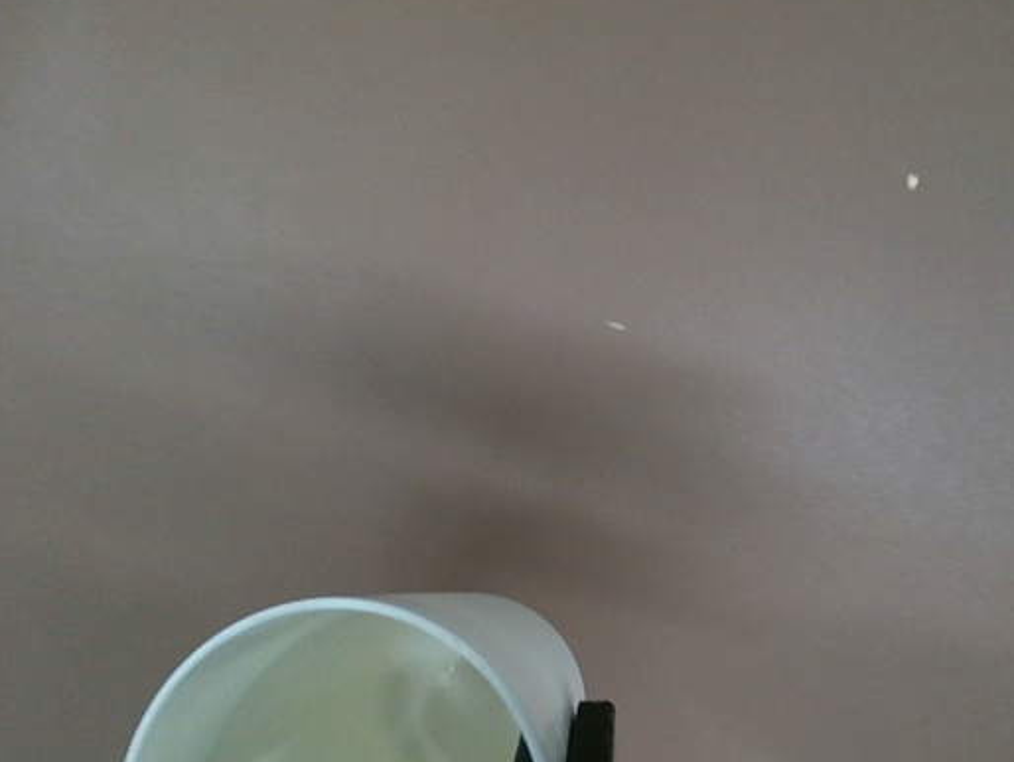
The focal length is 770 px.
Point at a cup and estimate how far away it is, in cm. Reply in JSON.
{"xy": [324, 707], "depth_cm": 18.1}
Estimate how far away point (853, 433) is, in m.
0.298
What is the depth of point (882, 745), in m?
0.305
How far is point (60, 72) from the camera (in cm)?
32.1
